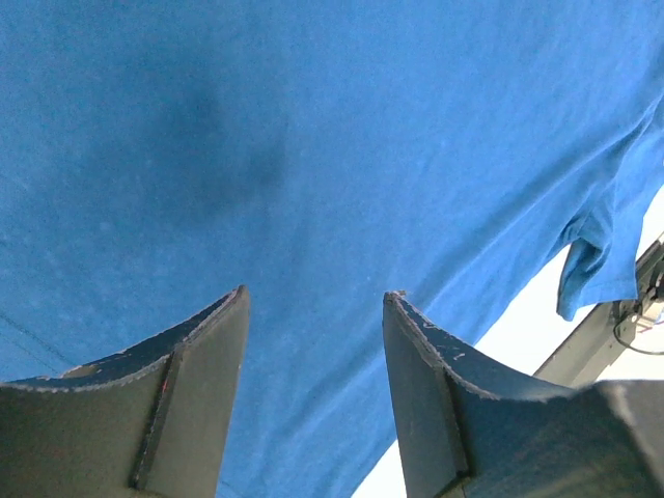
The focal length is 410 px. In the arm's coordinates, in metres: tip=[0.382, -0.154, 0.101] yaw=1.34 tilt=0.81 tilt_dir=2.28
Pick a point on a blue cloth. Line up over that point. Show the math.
Blue cloth: pixel (326, 155)
Where the gripper would land: (236, 248)
Gap right in the picture ≈ 0.055 m
Gap up in the picture ≈ 0.050 m
Picture right, in the arm's axes = (cos(yaw), sin(yaw)) = (cos(1.34), sin(1.34)) = (0.229, 0.973)
Picture up, in the arm's axes = (-sin(yaw), cos(yaw)) = (-0.973, 0.229)
Move = gap right × picture right + gap up × picture up = 0.055 × (0.229, 0.973) + 0.050 × (-0.973, 0.229) = (-0.036, 0.065) m
New position = tip + move = (0.382, -0.154) + (-0.036, 0.065) = (0.346, -0.089) m
Length of the move = √((-0.036)² + 0.065²) = 0.074 m
Lined up already (within 0.02 m)? 0.074 ≥ 0.02, so no
